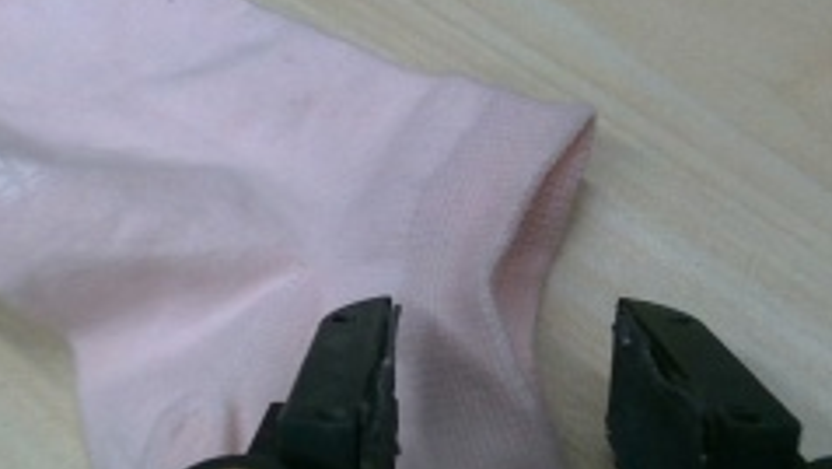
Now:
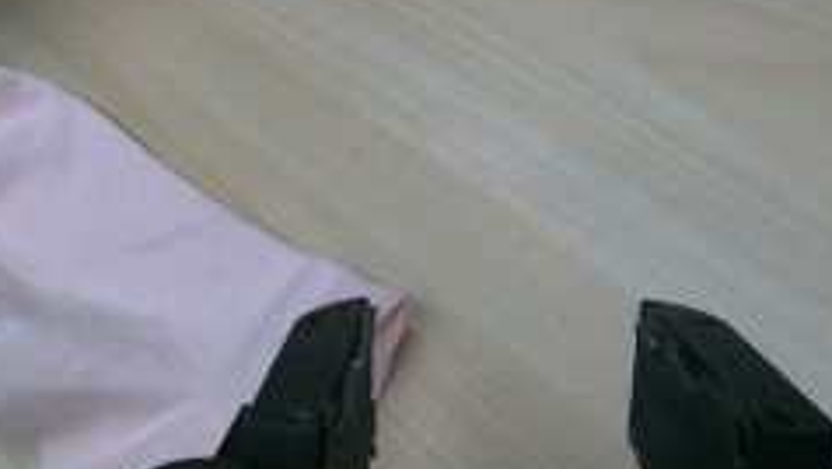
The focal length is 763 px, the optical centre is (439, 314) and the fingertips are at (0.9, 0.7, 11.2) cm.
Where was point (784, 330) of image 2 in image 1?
[696, 300]
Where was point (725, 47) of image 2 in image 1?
out of view
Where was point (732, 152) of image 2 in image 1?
[623, 71]
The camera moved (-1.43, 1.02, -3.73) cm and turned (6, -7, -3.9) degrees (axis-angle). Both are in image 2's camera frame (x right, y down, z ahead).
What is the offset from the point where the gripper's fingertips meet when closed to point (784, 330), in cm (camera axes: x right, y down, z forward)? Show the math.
Same point in image 1: (696, 300)
Lens distortion: small
With the camera's turn undone = (696, 300) rotated by (-6, 7, 3.9) degrees = (804, 403)
Disparity in y = 403 - 330 = 73 px
Pixels from centre = 403 - 314 = 89 px
Depth = (focal length · move down - pixels from centre · move ahead) / disparity = (763 · 1.02 - 89 · (-3.73)) / 73 = (778.26 - (-331.97)) / 73 = 1110.23 / 73 = 15.2 cm
Right of the camera = (x - centre x) · depth / focal length = (784 - 439) · 15.2 / 763 = 6.9 cm
Down from the camera = (y - centre y) · depth / focal length = (330 - 314) · 15.2 / 763 = 0.3 cm
Offset = (right, down, depth) - fingertips = (6.9, 0.3, 15.2) - (0.9, 0.7, 11.2) = (6.0, -0.4, 4.0) cm
Between the fingers? no
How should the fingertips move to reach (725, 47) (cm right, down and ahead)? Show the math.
Same point in image 1: out of view, so can't triangulate
Depth by eye ≈ 18.2 cm
Right of the camera = (x - centre x) · depth / focal length = (725 - 439) · 18.2 / 763 = 6.8 cm
Down from the camera = (y - centre y) · depth / focal length = (47 - 314) · 18.2 / 763 = -6.4 cm
Offset = (right, down, depth) - fingertips = (6.8, -6.4, 18.2) - (0.9, 0.7, 11.2) = (5.9, -7.1, 7.0) cm
Between the fingers? no
